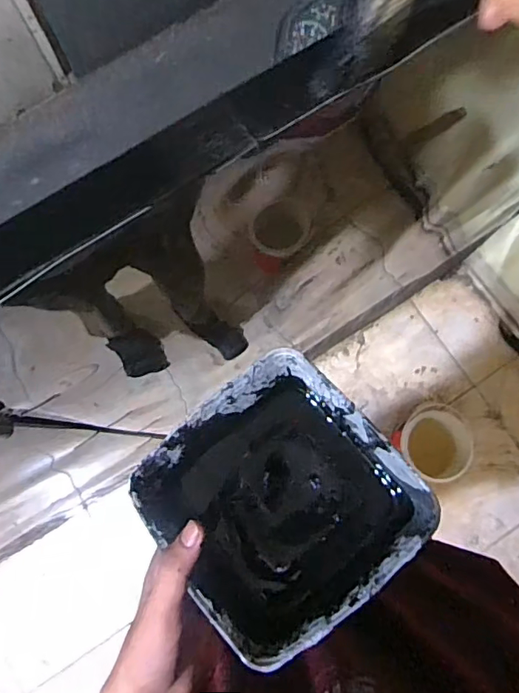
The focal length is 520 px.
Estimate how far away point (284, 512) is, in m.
0.325
